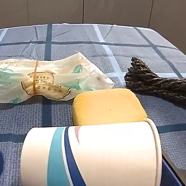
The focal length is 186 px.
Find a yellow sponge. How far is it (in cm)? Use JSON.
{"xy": [109, 109], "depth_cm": 17.0}
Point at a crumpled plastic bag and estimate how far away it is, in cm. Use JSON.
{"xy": [34, 85], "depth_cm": 19.9}
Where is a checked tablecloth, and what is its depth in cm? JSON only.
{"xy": [16, 46], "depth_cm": 31.8}
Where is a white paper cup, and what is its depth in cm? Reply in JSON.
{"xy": [93, 166], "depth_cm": 10.1}
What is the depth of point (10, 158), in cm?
15.9
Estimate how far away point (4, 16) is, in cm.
130.9
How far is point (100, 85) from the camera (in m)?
0.207
